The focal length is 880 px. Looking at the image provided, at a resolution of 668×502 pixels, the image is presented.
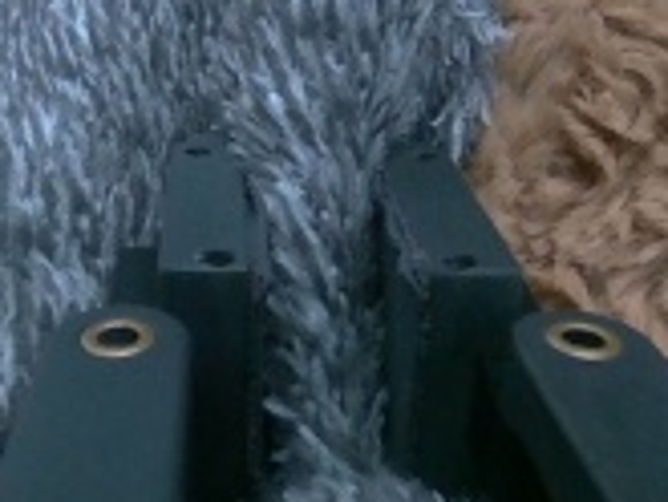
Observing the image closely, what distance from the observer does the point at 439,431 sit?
8.8 centimetres

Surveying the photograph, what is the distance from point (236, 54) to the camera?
110mm

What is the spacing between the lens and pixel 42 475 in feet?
0.194

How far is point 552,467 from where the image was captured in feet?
0.225

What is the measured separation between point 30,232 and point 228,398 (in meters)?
0.057

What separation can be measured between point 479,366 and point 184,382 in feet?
0.097

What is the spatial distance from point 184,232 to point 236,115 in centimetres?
2.4

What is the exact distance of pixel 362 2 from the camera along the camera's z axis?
0.352 feet

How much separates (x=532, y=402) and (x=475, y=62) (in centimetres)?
5.6

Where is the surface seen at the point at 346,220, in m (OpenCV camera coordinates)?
(0.001, -0.004, 0.100)

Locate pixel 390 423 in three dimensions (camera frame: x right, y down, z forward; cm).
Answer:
(0.6, 1.8, 9.3)

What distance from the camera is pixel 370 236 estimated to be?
10.1cm

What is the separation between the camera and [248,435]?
89 mm

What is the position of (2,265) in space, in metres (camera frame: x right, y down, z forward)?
(-0.049, 0.002, 0.126)

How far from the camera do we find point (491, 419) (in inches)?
3.28

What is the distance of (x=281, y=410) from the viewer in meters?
0.093

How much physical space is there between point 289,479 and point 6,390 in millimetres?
46
